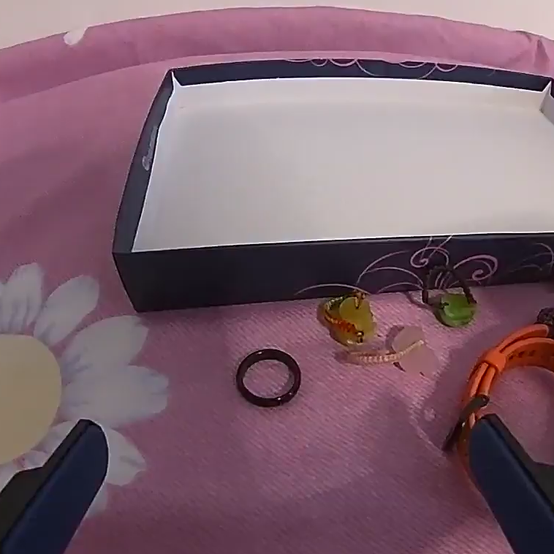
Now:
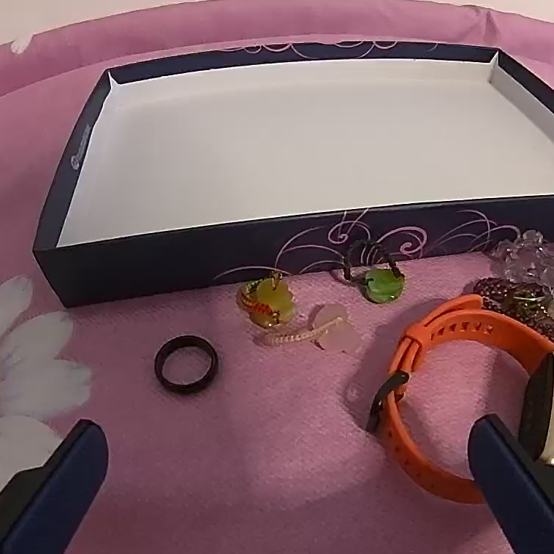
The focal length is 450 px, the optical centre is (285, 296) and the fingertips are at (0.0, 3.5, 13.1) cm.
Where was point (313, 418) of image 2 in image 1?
[393, 437]
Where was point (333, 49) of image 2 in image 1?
[397, 68]
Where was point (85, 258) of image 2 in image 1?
[165, 264]
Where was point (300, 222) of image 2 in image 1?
[388, 245]
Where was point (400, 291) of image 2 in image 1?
[472, 316]
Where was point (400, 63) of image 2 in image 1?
[460, 87]
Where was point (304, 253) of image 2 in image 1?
[385, 274]
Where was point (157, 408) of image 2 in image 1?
[239, 421]
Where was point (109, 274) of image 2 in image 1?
[189, 282]
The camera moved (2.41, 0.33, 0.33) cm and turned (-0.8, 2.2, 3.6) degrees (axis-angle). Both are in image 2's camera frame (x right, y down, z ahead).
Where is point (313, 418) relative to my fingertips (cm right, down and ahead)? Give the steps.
Match in image 1: (393, 437)
Lens distortion: too large to triangulate
Estimated depth ≈ 13.8 cm
Right of the camera ≈ 0.9 cm
Down from the camera ≈ 3.9 cm
Offset = (right, down, depth) - fingertips = (0.9, 3.9, 13.8) - (0.0, 3.5, 13.1) = (0.9, 0.4, 0.7) cm
Would the fingertips close on that exact spot? maybe
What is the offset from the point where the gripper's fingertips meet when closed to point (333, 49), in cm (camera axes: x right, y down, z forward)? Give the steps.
Match in image 1: (397, 68)
Lens distortion: too large to triangulate
Estimated depth ≈ 27.6 cm
Right of the camera ≈ 3.3 cm
Down from the camera ≈ -17.0 cm
Offset = (right, down, depth) - fingertips = (3.3, -17.0, 27.6) - (0.0, 3.5, 13.1) = (3.3, -20.5, 14.5) cm
Would the fingertips close on that exact spot? no
